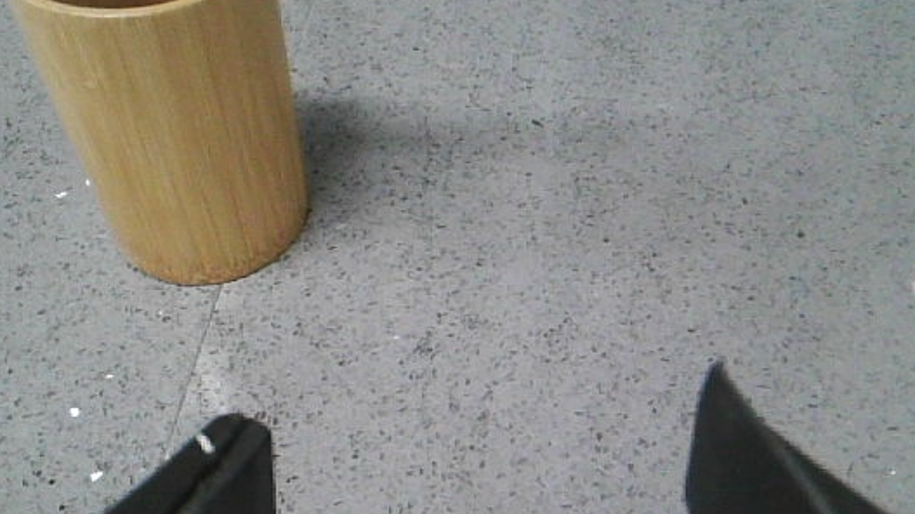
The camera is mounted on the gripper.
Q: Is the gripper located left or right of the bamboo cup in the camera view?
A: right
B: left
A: A
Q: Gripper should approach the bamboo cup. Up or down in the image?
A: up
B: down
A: A
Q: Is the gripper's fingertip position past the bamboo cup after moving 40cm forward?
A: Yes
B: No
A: A
